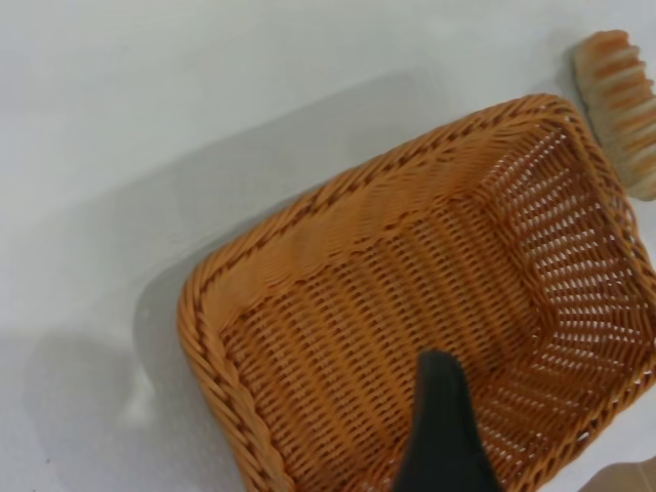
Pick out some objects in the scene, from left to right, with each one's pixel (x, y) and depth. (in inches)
1. brown wicker basket: [501, 239]; 18.6 in
2. light brown object: [619, 98]; 20.8 in

